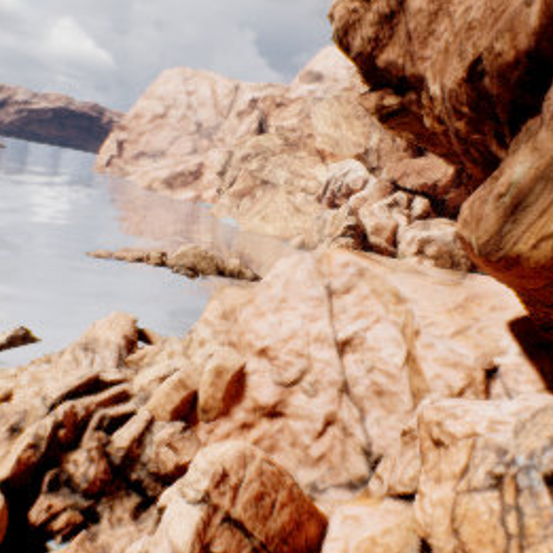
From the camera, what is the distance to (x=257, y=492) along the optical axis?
17.1m

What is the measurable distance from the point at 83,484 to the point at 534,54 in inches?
688

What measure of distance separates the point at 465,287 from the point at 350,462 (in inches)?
253

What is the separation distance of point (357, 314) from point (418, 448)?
4.71 meters

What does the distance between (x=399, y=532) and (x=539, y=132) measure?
33.5ft

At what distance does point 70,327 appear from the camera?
143 ft

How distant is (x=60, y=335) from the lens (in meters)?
41.7

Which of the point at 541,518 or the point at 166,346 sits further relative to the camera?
the point at 166,346

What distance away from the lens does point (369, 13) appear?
49.8 meters

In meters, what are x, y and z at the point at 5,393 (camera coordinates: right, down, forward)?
(-10.55, 4.44, 26.50)

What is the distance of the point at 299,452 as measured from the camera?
21.7 m

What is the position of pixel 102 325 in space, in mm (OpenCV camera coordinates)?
(-6887, 1845, 26884)

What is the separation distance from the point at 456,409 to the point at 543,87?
747 centimetres

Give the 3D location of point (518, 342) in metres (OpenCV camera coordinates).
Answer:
(6.54, 1.72, 18.64)

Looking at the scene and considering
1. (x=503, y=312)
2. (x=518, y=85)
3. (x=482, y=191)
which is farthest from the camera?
(x=503, y=312)

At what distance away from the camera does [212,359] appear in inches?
901

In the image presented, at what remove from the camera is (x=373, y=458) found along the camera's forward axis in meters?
20.5

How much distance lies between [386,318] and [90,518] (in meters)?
11.0

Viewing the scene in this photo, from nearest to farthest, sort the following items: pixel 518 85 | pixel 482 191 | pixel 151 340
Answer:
1. pixel 518 85
2. pixel 482 191
3. pixel 151 340

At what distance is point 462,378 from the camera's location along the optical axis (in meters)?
18.6

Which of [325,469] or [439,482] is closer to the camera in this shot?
[439,482]

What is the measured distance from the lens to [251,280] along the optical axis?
68.7 meters
